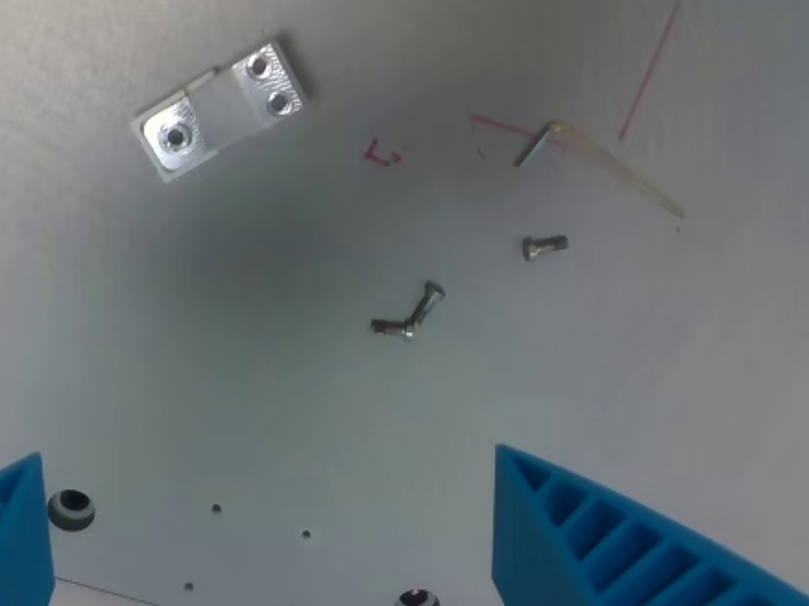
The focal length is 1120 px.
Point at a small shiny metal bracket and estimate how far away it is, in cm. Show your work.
Pixel: (218, 108)
Opposite edges: (145, 151), (291, 70)
Apparent size = √((291 − 145)² + (151 − 70)²) = 167 px
Real size ≈ 5.2 cm
Distance from the camera = focal length × real size ÷ apparent size = 1120 × 5.2 ÷ 167 = 34.9 cm
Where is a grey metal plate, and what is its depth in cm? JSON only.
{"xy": [34, 278], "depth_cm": 38.5}
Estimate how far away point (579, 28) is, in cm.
35.5
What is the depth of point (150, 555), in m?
0.43
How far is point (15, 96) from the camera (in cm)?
36.1
